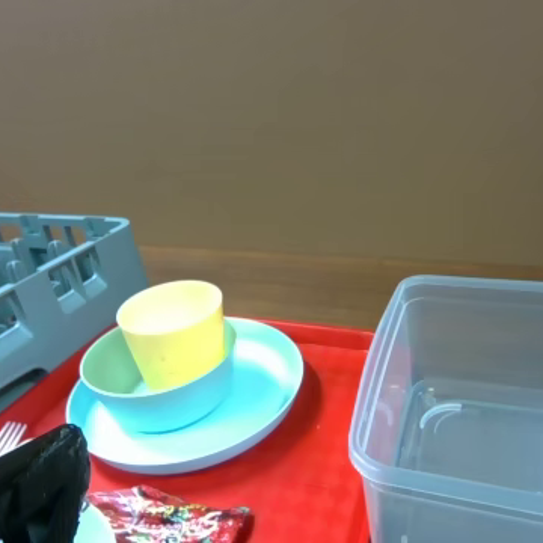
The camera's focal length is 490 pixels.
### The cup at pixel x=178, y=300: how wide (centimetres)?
It's about 6.9 cm across.

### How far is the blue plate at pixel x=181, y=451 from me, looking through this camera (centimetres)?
It's 33.7 cm away.

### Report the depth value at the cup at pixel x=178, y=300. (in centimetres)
Close to 37.2 cm.

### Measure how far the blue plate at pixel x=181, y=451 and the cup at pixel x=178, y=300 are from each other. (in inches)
4.3 in

